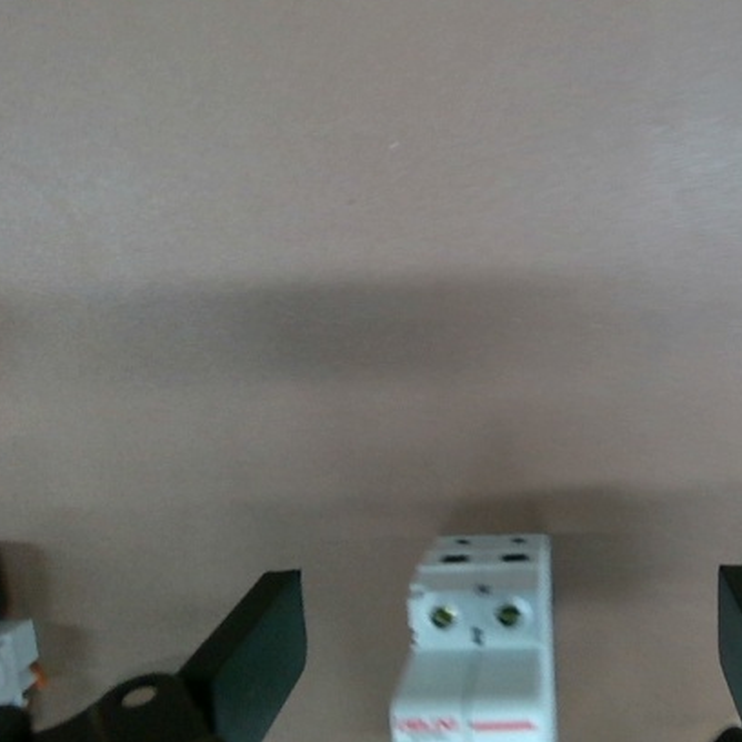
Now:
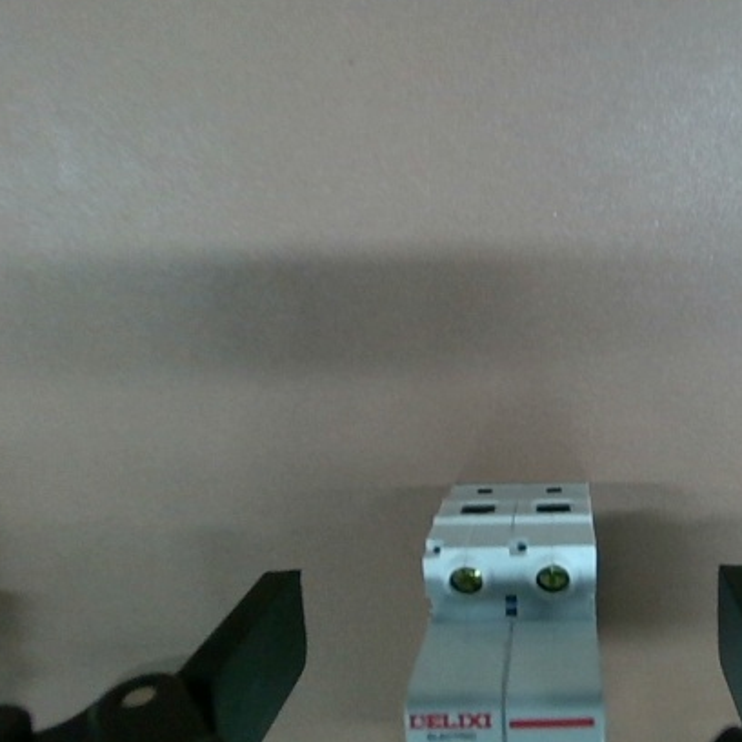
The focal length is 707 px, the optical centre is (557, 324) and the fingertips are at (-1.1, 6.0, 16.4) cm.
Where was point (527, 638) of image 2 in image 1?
[487, 660]
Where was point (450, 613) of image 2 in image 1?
[429, 641]
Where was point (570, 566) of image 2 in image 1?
[524, 605]
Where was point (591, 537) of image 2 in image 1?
[544, 580]
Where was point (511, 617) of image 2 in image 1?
[476, 644]
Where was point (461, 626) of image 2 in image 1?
[437, 651]
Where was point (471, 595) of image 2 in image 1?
[446, 628]
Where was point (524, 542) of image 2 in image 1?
[489, 586]
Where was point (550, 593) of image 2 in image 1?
[507, 626]
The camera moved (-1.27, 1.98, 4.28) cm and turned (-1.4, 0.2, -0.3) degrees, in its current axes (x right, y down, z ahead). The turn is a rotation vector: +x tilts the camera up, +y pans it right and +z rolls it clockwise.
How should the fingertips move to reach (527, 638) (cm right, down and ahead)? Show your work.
Same point in image 1: (487, 660)
Lens distortion: small
Without the rotation = (487, 660) rotated by (1.4, -0.2, 0.3) degrees = (484, 639)
Disparity in x = 484 - 527 = -43 px
Pixels from centre = 484 - 557 = -73 px
Depth = (focal length × move right - pixels from centre × move ahead) / disparity = (707 × (-1.27) - (-73) × 4.28) / (-43) = (-897.89 - (-312.44)) / (-43) = -585.45 / (-43) = 13.6 cm
Right of the camera = (x - centre x) × depth / focal length = (527 - 557) × 13.6 / 707 = -0.6 cm
Down from the camera = (y - centre y) × depth / focal length = (638 - 324) × 13.6 / 707 = 6.0 cm
From the fingertips = (right, down, depth) - fingertips = (-0.6, 6.0, 13.6) - (-1.1, 6.0, 16.4) = (0.5, 0.0, -2.8) cm
Is that point where the fingertips would close? maybe
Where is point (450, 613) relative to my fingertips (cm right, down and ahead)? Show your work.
Same point in image 1: (429, 641)
Lens distortion: small
Without the rotation = (429, 641) rotated by (1.4, -0.2, 0.3) degrees = (426, 620)
Disparity in x = 426 - 450 = -24 px
Pixels from centre = 426 - 557 = -131 px
Depth = (focal length × move right - pixels from centre × move ahead) / disparity = (707 × (-1.27) - (-131) × 4.28) / (-24) = (-897.89 - (-560.68)) / (-24) = -337.21 / (-24) = 14.1 cm
Right of the camera = (x - centre x) × depth / focal length = (450 - 557) × 14.1 / 707 = -2.1 cm
Down from the camera = (y - centre y) × depth / focal length = (613 - 324) × 14.1 / 707 = 5.8 cm
From the fingertips = (right, down, depth) - fingertips = (-2.1, 5.8, 14.1) - (-1.1, 6.0, 16.4) = (-1.0, -0.2, -2.3) cm
Is that point where the fingertips would close? yes
